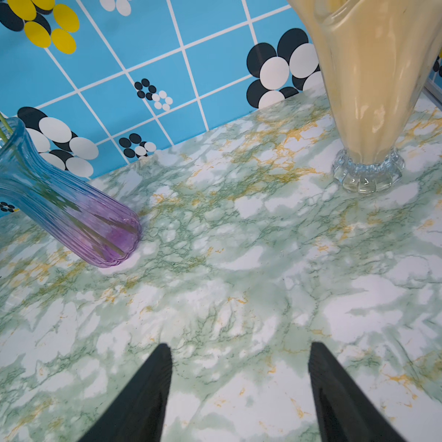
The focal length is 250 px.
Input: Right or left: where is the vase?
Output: left
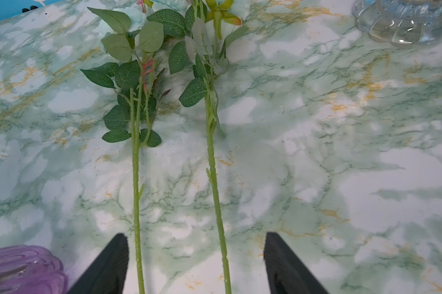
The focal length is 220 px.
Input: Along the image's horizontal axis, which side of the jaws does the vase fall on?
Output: right
